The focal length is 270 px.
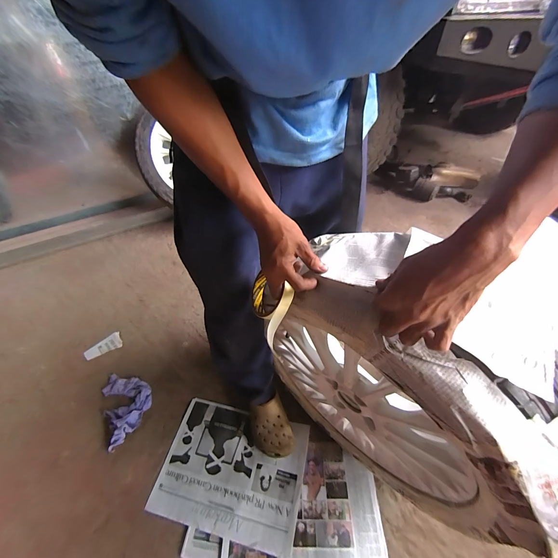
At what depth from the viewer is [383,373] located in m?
0.350

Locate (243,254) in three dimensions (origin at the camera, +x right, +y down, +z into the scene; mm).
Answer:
(-58, -39, 440)

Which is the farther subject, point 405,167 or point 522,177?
point 405,167

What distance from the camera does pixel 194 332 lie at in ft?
3.400

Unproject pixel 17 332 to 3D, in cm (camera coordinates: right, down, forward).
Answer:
(-108.3, 22.2, 113.0)

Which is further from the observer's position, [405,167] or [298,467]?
[405,167]

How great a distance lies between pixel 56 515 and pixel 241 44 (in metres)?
1.070

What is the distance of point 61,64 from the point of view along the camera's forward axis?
3.847 ft

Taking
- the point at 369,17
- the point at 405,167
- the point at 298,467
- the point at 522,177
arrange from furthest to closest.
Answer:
the point at 405,167 → the point at 298,467 → the point at 522,177 → the point at 369,17

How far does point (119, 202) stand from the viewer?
1.613m

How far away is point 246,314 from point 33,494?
828 millimetres

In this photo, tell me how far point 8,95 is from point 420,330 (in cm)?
178.5

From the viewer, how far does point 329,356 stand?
0.497m

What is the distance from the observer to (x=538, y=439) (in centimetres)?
29.4

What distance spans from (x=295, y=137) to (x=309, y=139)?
0.020 metres

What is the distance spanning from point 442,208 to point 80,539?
196.7 cm

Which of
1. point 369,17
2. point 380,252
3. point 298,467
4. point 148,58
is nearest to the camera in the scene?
point 369,17

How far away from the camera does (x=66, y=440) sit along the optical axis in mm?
807

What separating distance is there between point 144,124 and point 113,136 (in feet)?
1.065

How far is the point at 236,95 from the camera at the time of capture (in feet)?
1.060

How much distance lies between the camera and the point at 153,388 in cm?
88.9

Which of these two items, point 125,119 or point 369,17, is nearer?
point 369,17

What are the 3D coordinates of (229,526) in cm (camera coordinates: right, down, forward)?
(-12.0, 59.5, 65.7)
